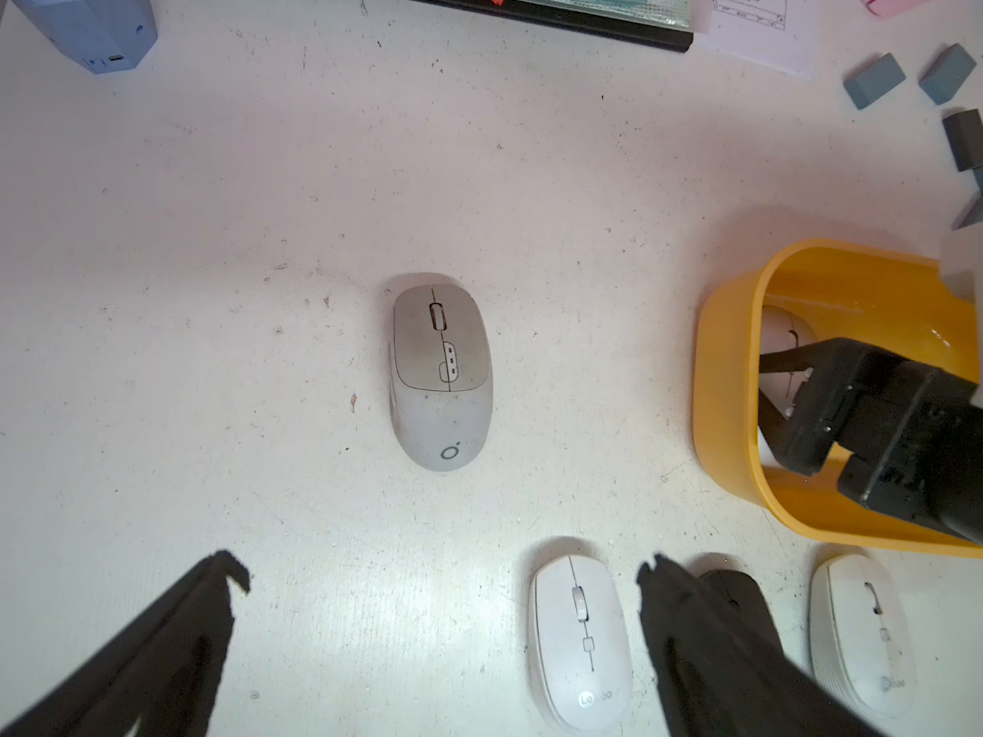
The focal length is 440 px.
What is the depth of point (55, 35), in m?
0.254
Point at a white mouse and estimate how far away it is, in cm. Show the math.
Location: (440, 351)
Edges: (391, 378), (492, 377)
Size in pixels = sqrt((492 - 391)**2 + (378 - 377)**2) = 101 px
True size ~ 6.0 cm
Depth = focal length * true size / size in pixels = 440 * 6.0 / 101 = 26.1 cm
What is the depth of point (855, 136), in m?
0.349
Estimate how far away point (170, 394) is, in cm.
26.8
